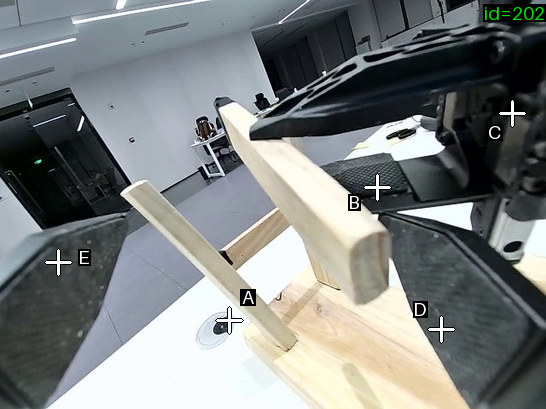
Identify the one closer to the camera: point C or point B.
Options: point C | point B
point C
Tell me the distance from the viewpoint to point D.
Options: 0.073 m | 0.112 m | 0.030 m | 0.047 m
0.073 m
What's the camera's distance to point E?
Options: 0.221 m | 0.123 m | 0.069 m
0.069 m
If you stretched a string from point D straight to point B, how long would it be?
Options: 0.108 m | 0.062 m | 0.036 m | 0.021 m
0.062 m
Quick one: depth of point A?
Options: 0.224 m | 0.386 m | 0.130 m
0.386 m
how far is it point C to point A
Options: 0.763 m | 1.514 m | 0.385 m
0.385 m
